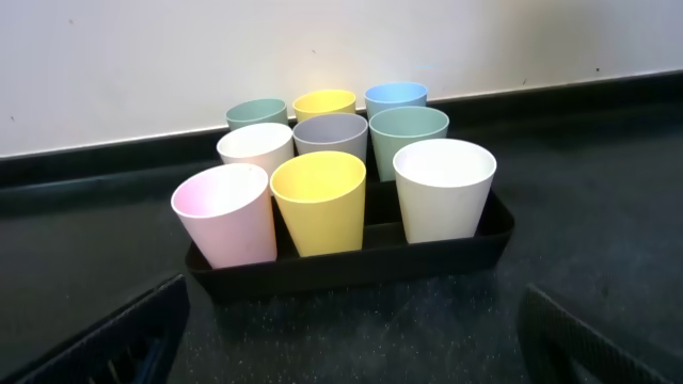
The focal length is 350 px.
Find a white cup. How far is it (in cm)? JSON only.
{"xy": [444, 166], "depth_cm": 29.4}
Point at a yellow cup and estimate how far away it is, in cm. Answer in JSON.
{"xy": [318, 180], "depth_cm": 30.1}
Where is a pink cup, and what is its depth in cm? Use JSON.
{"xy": [221, 197], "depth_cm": 28.8}
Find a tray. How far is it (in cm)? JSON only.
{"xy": [390, 259], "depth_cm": 26.4}
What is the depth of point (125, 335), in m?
0.080
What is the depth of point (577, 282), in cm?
26.3
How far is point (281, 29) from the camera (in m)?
0.429
